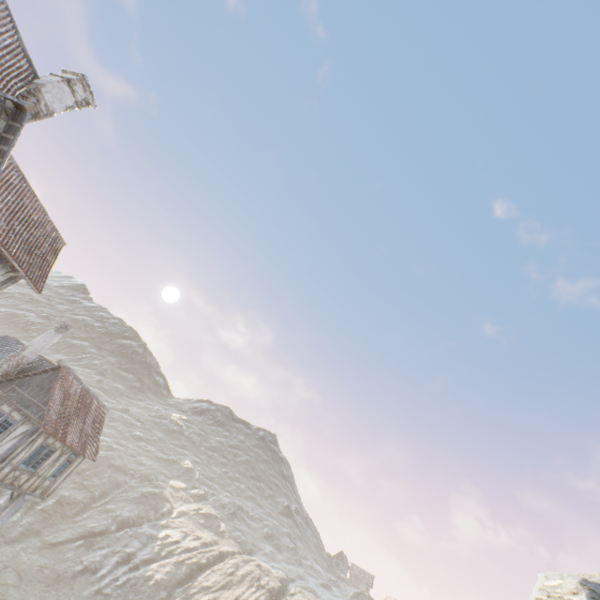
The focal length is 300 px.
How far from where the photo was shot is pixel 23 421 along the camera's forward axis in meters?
16.7

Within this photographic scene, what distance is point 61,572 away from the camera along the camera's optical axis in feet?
97.2

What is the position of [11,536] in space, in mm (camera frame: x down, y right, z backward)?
(23672, -28828, -30000)

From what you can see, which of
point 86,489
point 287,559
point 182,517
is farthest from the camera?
point 287,559

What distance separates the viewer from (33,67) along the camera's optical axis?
44.1 ft

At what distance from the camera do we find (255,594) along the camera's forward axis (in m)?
38.5

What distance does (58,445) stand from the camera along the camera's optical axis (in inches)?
722

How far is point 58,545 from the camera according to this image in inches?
1267

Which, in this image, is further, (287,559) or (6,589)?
(287,559)

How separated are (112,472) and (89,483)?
557 centimetres

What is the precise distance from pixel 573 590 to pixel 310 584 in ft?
176

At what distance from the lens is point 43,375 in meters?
18.3

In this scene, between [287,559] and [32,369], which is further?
[287,559]

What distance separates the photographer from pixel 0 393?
56.6 ft

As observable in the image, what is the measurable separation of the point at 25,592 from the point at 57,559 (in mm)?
4595

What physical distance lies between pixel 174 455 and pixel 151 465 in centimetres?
1389

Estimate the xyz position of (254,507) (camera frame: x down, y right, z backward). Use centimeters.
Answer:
(5209, -1141, -7525)

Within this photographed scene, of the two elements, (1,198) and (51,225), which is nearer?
(1,198)

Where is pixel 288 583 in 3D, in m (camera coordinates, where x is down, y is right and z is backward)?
(44.84, -1.85, -47.44)

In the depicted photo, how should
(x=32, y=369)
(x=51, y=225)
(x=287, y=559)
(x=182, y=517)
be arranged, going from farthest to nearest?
(x=287, y=559) > (x=182, y=517) > (x=32, y=369) > (x=51, y=225)

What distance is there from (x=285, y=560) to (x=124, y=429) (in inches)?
1732

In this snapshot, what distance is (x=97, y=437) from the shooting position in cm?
2250

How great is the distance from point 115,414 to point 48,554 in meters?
47.1
